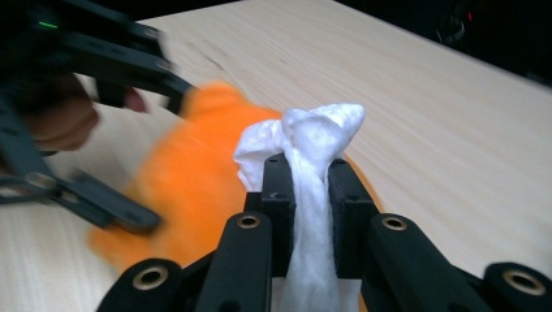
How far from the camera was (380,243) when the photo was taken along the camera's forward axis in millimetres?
61

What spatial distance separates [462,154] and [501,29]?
5.389 feet

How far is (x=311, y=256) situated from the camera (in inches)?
3.05

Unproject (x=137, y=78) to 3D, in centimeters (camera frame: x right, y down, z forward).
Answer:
(-7.3, -4.1, 14.8)

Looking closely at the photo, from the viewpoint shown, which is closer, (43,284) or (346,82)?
(43,284)

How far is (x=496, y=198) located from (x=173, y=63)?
38.0 cm

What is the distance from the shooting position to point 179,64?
0.364 meters

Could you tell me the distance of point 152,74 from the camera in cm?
14.8

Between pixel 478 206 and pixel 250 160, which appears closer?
pixel 250 160

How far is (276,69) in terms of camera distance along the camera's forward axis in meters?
0.371

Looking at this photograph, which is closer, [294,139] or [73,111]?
[294,139]

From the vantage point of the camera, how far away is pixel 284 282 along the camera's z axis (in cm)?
7.6

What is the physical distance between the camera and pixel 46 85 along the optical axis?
0.498ft

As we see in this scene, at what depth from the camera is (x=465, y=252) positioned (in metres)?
0.205

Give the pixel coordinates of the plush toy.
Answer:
(189,176)

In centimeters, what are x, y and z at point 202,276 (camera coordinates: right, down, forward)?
(-1.6, 2.7, 6.3)

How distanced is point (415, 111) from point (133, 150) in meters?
0.302

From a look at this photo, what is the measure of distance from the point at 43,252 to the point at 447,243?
28.1 cm

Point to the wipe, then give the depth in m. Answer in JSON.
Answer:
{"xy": [306, 143], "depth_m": 0.097}
